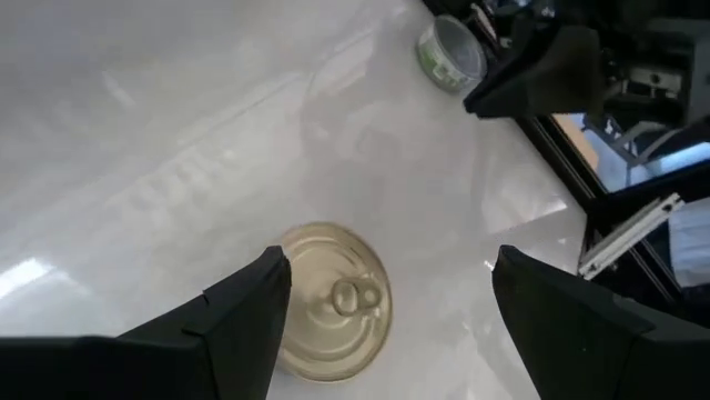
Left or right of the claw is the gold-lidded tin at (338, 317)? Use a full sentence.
To bring the tool in line with the gold-lidded tin at (338, 317), nudge it left.
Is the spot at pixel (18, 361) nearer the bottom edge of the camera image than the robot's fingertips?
Yes.
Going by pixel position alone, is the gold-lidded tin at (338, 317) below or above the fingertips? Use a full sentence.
The gold-lidded tin at (338, 317) appears below the fingertips in the picture.
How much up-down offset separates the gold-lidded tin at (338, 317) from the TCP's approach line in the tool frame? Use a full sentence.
In the gripper frame, the vertical correction needed to align with the gold-lidded tin at (338, 317) is 7.0 cm down.
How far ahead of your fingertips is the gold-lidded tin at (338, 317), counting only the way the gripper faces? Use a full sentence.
Counting only the direction the gripper points, the gold-lidded tin at (338, 317) is ahead of the jaw tips by 6.6 cm.
